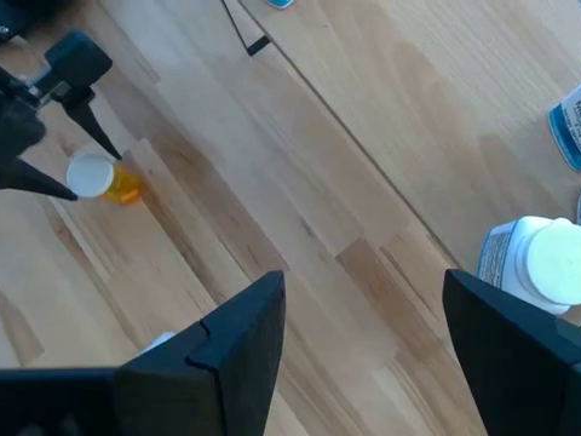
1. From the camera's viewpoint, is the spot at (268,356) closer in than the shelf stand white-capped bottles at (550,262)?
yes
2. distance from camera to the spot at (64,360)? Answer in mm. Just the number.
456
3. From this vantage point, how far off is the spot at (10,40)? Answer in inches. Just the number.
21.0
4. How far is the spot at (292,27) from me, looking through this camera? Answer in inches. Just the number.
12.1
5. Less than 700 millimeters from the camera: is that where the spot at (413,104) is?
yes
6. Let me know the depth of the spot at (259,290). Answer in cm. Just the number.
9.2
